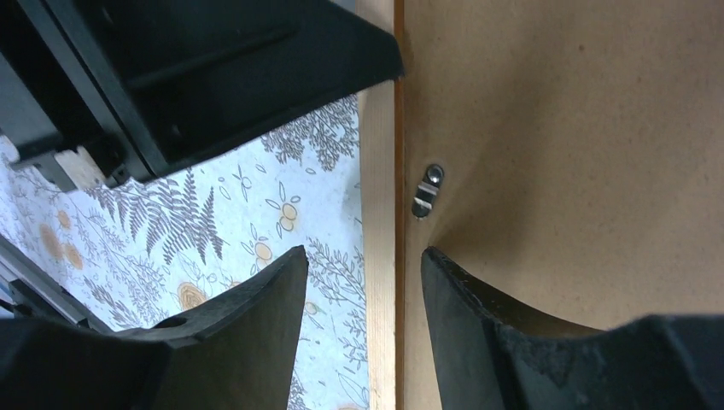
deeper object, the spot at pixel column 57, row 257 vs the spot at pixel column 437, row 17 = the spot at pixel column 57, row 257
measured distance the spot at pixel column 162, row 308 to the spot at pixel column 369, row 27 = 28.5 centimetres
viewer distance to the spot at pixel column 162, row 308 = 30.0 centimetres
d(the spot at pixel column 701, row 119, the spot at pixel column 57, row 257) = 49.5 centimetres
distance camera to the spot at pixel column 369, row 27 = 11.5 centimetres
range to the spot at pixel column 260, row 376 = 8.5 centimetres
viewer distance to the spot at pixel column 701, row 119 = 10.7 centimetres
